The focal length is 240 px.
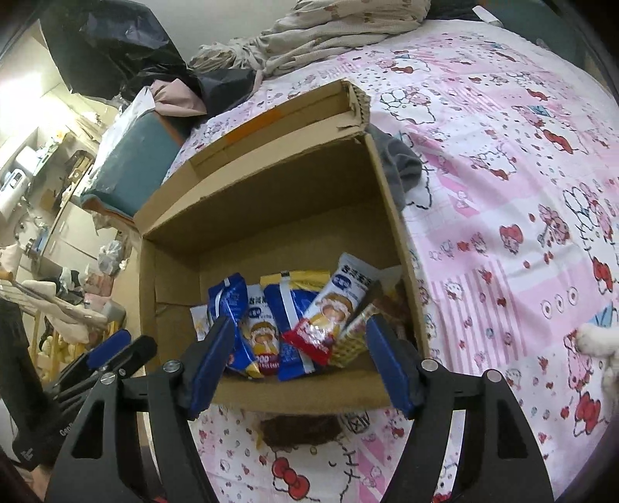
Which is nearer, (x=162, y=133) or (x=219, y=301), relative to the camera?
(x=219, y=301)

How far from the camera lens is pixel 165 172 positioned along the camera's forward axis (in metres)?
0.653

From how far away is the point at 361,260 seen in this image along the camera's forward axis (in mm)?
231

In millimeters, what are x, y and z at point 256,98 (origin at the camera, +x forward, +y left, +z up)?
(662, 147, 531)

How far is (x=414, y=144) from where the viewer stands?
0.887ft

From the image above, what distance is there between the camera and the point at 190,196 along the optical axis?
260 millimetres

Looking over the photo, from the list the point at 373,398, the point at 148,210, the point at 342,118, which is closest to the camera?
the point at 373,398

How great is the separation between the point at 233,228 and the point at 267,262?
0.189 ft

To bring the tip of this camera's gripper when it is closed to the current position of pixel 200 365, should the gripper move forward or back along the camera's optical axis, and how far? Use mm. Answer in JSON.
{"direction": "back", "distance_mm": 52}

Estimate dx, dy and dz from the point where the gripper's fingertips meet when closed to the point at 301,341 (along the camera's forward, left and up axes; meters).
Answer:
(0.063, 0.000, -0.034)

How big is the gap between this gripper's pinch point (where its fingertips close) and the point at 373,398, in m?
0.072

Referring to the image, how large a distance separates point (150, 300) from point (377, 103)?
1.568 feet

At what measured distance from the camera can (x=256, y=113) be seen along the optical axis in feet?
1.900

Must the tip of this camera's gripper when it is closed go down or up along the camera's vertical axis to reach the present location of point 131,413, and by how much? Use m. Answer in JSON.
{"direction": "down", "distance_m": 0.023}

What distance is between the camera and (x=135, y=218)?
254 mm

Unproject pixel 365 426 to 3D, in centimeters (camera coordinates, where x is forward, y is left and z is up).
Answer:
(18.0, -6.3, -16.2)

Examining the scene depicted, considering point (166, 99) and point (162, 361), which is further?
point (166, 99)

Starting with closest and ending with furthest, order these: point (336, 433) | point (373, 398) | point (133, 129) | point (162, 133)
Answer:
point (373, 398)
point (336, 433)
point (133, 129)
point (162, 133)

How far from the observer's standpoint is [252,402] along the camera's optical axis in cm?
16.0

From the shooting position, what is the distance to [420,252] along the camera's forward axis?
0.229 m

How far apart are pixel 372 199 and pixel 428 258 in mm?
86

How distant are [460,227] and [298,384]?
0.225 meters

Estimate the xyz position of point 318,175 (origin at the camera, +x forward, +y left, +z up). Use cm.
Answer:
(19.7, -1.6, 7.1)

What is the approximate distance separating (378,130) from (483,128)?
0.167 meters

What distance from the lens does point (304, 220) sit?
10.79 inches

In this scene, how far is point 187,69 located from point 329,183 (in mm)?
1081

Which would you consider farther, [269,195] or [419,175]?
[419,175]
